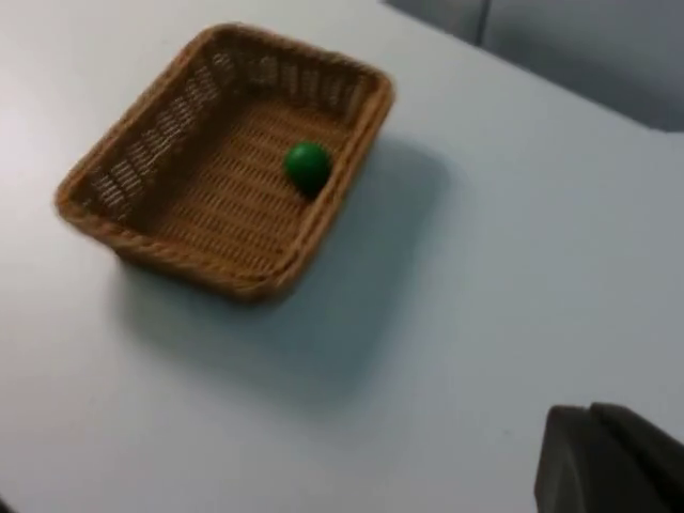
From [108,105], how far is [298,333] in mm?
324

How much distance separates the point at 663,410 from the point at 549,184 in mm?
244

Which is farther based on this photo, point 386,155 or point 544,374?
point 386,155

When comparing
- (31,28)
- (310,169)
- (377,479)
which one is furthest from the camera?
(31,28)

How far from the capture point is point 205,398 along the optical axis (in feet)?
1.55

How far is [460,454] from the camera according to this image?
0.47 metres

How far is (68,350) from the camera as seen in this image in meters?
0.49

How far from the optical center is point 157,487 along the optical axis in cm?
43.1

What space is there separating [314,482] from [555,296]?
264 millimetres

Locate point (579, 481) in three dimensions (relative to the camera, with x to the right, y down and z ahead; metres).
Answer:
(0.035, 0.030, 0.096)

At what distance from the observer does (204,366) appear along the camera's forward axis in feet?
1.60

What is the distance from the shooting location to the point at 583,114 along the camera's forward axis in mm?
718

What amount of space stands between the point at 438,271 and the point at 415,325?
2.44 inches

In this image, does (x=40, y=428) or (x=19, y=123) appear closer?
(x=40, y=428)

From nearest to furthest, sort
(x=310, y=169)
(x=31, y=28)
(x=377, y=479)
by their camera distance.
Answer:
(x=377, y=479), (x=310, y=169), (x=31, y=28)

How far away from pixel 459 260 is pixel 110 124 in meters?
0.36

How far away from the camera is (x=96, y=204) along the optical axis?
52.2 cm

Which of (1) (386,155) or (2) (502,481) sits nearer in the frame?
(2) (502,481)

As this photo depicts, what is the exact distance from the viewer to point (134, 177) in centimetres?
56.0

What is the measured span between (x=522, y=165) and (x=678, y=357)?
0.775ft

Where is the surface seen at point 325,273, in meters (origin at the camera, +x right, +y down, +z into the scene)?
(-0.013, -0.002, 0.553)

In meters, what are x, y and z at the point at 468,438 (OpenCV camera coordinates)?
(0.092, 0.119, 0.473)

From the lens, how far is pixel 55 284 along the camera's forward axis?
1.708ft
